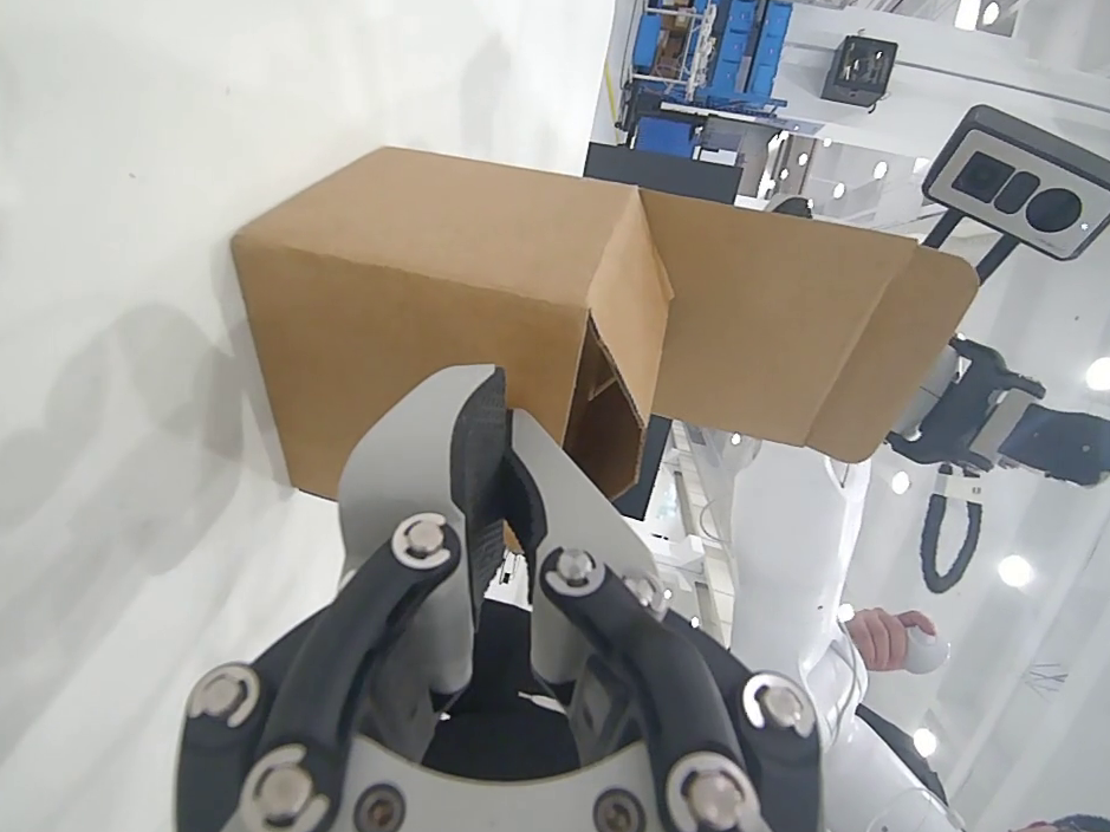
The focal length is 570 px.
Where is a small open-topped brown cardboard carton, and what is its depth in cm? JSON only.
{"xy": [614, 301], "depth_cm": 13.8}
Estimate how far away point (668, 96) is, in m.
6.13
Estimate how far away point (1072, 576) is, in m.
4.07
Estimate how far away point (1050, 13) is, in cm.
439.3
